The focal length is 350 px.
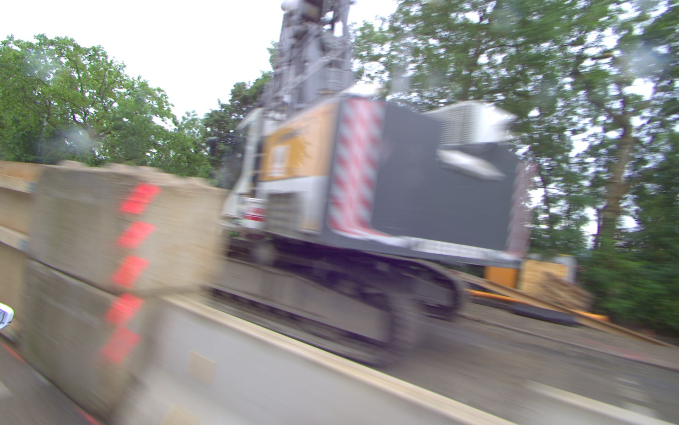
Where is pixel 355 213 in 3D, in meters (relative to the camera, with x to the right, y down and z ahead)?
(0.14, -0.08, 3.28)

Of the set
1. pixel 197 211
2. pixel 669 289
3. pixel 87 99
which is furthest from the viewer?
pixel 87 99

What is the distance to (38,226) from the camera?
9.84 feet

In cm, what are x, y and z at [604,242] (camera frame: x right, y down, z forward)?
(734, 55, 971)

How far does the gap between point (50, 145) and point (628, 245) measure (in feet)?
125

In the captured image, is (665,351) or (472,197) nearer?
(472,197)

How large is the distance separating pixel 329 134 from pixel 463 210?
1.67 m

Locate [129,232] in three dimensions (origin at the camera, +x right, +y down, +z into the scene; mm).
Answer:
(-1382, 68, 2278)

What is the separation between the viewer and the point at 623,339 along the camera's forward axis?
707cm

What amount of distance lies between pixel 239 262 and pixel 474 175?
3456 mm

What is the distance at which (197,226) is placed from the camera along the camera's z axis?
270 centimetres

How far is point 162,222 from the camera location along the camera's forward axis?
2435 mm

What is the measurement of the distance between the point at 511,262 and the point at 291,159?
3.05 metres

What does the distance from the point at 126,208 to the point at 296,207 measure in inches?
71.8

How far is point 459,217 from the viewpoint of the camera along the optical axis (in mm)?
3805

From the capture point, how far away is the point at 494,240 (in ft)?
13.5

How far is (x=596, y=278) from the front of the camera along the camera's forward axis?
9092 millimetres

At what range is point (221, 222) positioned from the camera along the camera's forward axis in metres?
2.85

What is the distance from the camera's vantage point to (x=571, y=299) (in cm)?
911

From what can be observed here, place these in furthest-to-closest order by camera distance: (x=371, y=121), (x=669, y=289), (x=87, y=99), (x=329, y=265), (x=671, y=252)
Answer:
1. (x=87, y=99)
2. (x=671, y=252)
3. (x=669, y=289)
4. (x=329, y=265)
5. (x=371, y=121)

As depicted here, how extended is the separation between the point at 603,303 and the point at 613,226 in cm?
212

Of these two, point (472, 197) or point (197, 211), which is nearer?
point (197, 211)

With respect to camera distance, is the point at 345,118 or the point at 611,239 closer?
the point at 345,118
